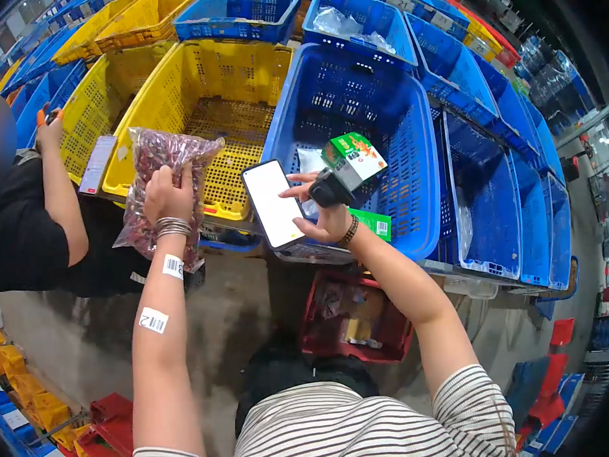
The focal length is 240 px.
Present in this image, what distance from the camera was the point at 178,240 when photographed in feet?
1.10

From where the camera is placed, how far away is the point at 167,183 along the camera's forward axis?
323 millimetres

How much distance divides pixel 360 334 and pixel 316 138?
45.23 inches

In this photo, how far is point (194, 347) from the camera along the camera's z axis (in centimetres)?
119.0

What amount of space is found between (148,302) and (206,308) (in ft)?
3.68

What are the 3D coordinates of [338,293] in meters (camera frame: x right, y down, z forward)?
(0.193, 0.366, 1.285)

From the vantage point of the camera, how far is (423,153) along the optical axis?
0.56 meters

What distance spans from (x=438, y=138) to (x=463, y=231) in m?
0.43

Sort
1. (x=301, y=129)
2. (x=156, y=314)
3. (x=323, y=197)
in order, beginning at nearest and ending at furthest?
(x=156, y=314) → (x=323, y=197) → (x=301, y=129)

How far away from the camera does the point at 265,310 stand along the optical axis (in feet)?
4.24

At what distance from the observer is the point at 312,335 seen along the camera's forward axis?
1.30 metres

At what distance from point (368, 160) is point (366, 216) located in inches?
8.73

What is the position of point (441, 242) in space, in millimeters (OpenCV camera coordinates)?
(404, 41, 604)

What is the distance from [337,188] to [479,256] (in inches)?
31.44

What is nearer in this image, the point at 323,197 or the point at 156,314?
the point at 156,314

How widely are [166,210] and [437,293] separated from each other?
0.45 metres

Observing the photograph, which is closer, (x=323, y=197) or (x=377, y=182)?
(x=323, y=197)

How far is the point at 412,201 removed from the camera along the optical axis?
1.937 feet

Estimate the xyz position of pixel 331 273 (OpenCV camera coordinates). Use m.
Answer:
(0.145, 0.243, 1.246)

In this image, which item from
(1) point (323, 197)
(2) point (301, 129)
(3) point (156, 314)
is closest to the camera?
(3) point (156, 314)

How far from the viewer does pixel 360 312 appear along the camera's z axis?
130.6cm

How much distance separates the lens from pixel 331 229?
1.167 feet
